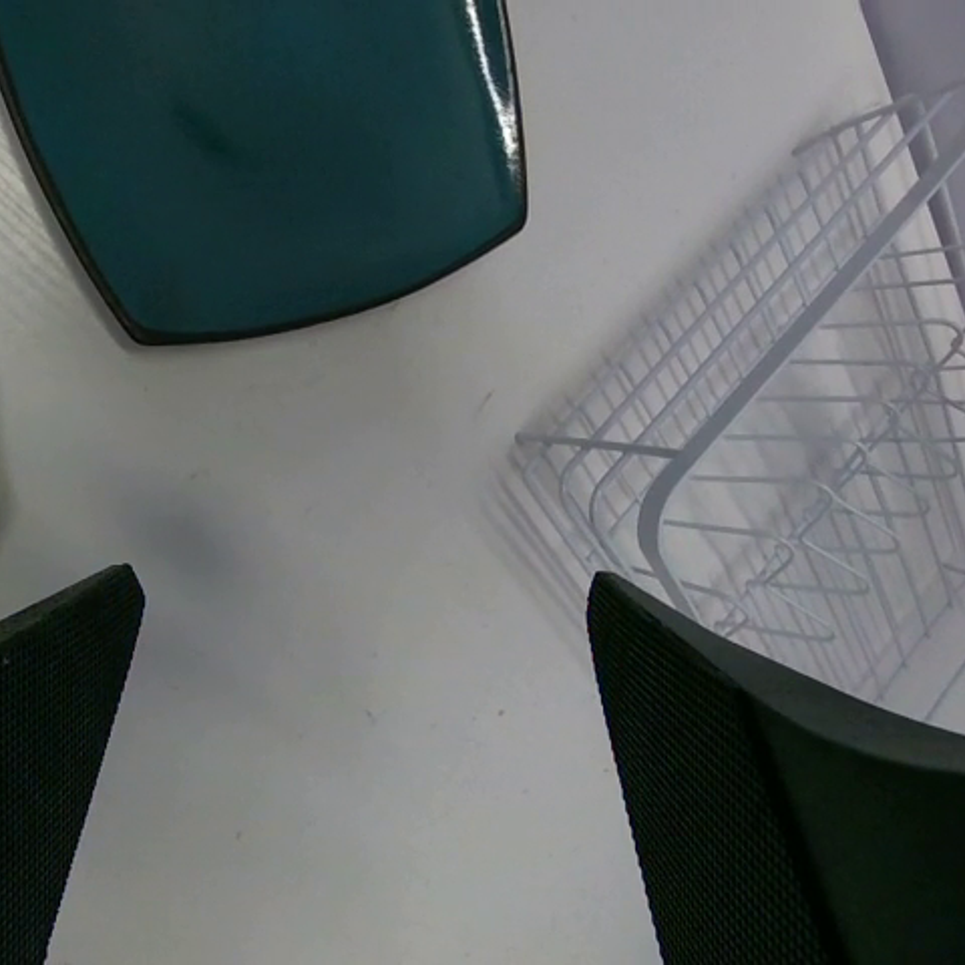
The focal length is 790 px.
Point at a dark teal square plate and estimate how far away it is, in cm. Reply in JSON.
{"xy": [264, 151], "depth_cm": 27.2}
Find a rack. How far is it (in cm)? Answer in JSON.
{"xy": [817, 463], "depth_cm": 48.3}
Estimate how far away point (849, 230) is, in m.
0.450
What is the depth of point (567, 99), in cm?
34.5
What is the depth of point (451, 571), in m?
0.368
